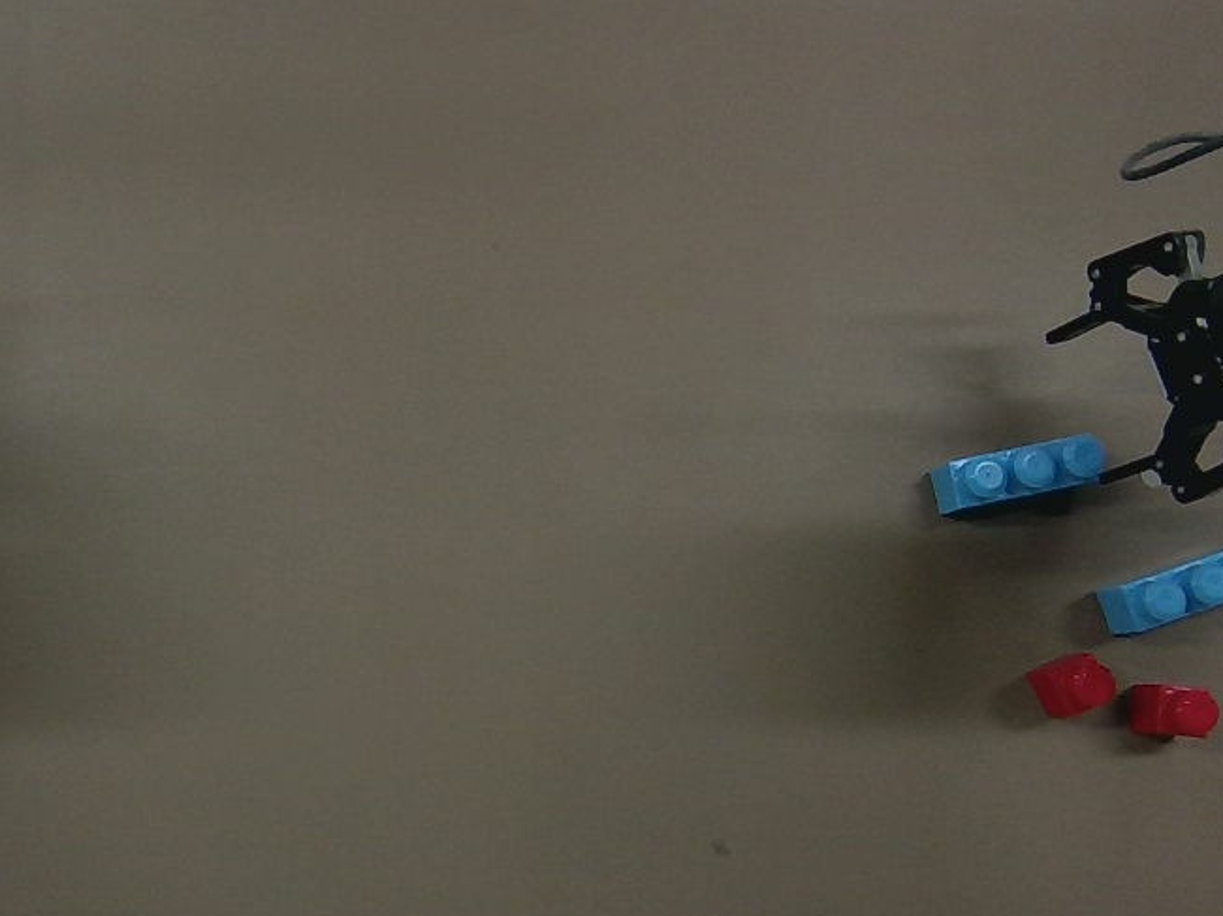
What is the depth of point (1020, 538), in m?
0.854
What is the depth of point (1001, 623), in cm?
84.8
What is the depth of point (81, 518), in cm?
86.0
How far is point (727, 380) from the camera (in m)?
0.874
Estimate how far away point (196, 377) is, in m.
0.875
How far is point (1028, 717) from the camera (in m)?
0.842
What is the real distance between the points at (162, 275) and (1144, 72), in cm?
69.0
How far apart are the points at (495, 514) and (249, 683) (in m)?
0.197
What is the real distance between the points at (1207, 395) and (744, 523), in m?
0.277
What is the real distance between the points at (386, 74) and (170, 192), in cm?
17.1
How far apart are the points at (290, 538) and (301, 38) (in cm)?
34.8
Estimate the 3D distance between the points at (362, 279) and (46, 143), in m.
0.239
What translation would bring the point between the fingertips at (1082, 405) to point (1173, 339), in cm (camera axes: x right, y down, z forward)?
1.3, -2.9, -8.0
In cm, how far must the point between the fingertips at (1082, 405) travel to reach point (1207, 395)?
9.1
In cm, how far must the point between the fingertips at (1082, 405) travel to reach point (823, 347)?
16.7
